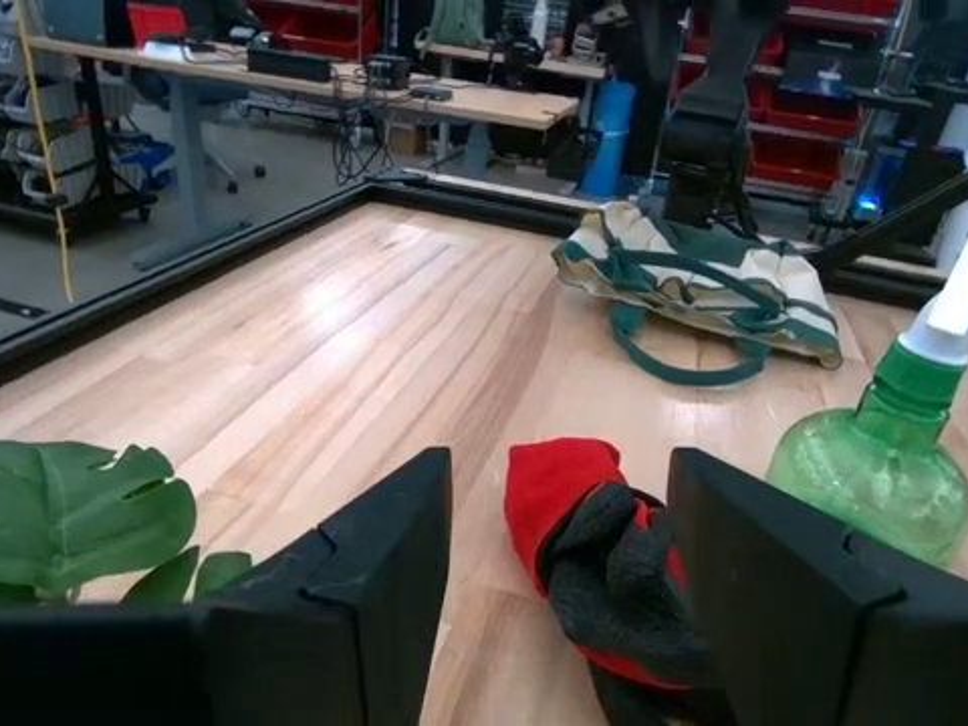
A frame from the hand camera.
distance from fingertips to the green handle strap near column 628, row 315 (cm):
43.3
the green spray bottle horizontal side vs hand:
right
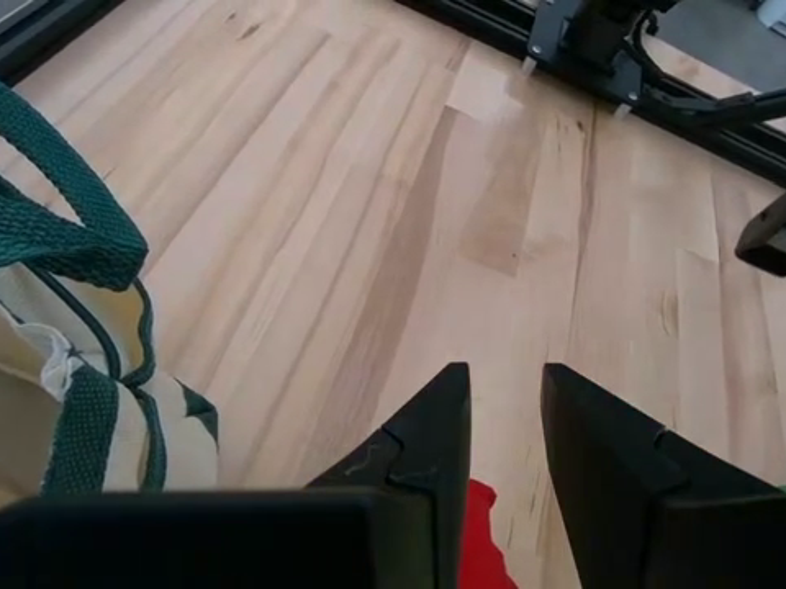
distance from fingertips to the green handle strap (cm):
10.5
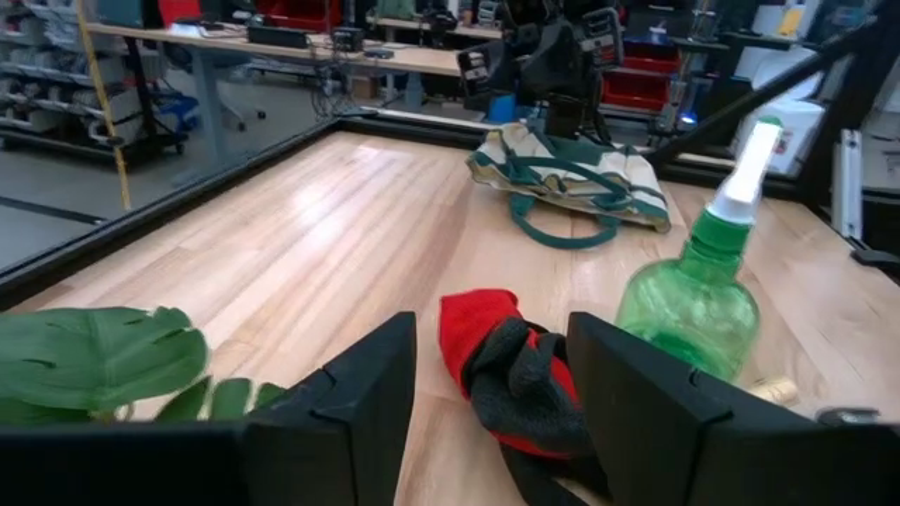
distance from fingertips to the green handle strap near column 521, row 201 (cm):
42.9
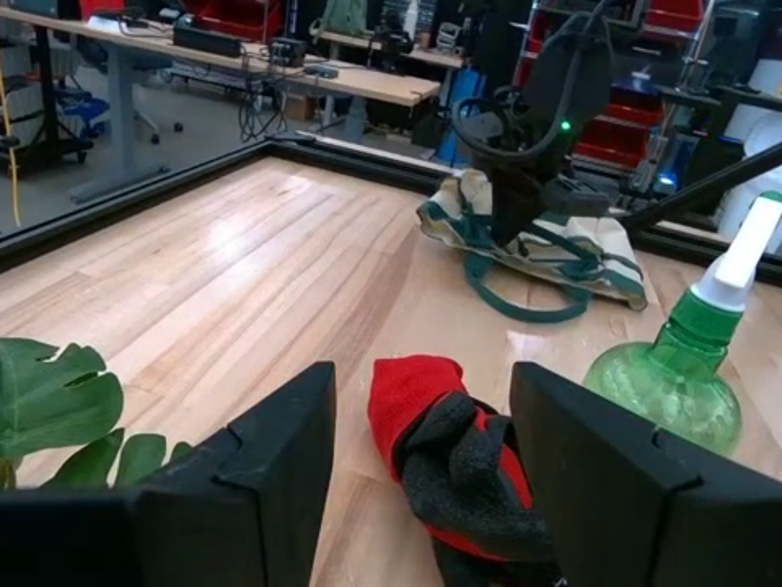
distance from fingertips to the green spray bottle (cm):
23.2
